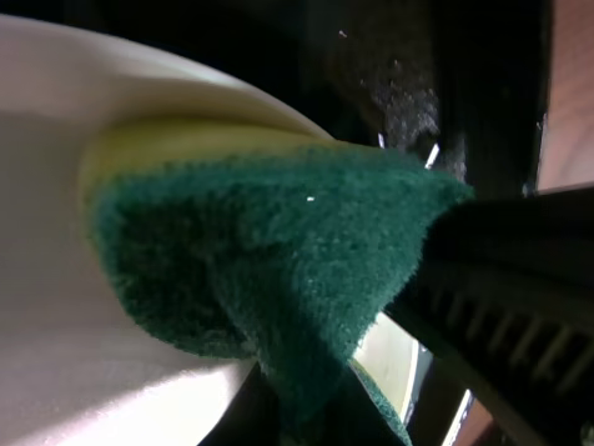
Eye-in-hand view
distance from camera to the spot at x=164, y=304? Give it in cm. The depth is 6.8 centimetres.
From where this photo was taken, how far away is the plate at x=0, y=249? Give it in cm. Roughly 6.6 centimetres from the viewpoint.
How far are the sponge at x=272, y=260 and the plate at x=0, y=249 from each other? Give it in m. Roughly 0.045 metres.
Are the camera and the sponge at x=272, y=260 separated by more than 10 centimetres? nope
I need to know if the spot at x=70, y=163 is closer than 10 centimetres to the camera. yep
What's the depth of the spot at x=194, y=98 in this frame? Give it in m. Depth: 0.074 metres.
